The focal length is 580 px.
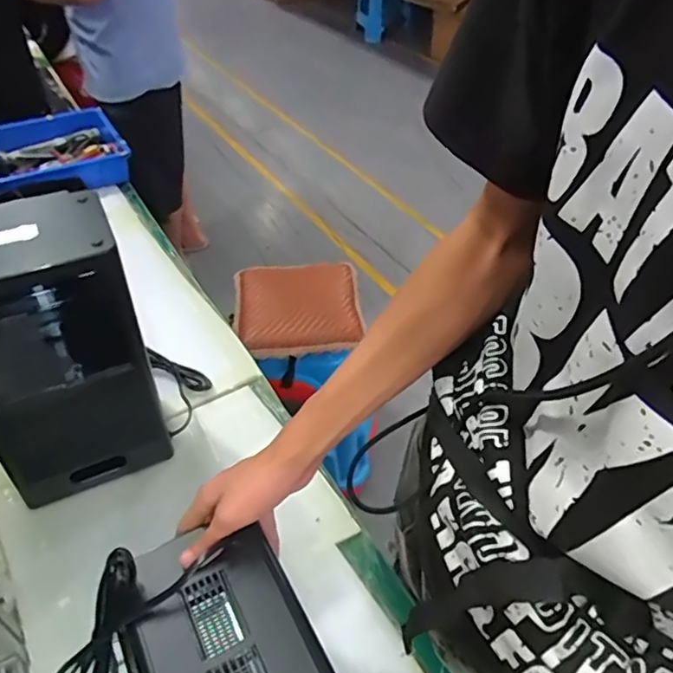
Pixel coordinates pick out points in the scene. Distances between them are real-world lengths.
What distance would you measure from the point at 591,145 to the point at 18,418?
622mm

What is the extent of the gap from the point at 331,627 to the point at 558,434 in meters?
0.467

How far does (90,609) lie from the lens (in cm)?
70.2

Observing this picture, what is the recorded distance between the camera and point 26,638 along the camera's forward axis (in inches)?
25.75

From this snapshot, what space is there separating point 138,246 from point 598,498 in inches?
44.94

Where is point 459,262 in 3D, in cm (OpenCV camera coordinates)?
(9.2, -5.7, 44.1)

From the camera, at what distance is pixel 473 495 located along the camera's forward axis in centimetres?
41.7

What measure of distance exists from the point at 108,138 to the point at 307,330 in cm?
72.0

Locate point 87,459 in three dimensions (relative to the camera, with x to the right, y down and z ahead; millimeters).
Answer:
(-315, 155, 730)

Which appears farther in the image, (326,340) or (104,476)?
(326,340)

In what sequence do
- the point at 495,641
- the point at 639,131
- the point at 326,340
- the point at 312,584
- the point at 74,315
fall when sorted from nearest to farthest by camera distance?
the point at 639,131, the point at 495,641, the point at 74,315, the point at 312,584, the point at 326,340

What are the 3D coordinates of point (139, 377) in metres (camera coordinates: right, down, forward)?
(-0.240, 0.049, 0.698)

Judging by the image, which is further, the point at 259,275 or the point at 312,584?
the point at 259,275

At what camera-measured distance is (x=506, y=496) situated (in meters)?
0.365

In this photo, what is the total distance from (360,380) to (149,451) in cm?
43.1

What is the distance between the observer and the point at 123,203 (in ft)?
4.219

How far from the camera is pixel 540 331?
32.5 centimetres

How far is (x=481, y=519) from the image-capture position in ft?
1.313

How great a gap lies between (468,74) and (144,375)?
20.13 inches

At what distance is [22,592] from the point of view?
659 millimetres

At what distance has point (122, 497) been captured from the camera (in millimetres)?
770

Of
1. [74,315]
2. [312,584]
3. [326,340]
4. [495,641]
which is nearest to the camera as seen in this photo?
[495,641]

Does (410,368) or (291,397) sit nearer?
(410,368)
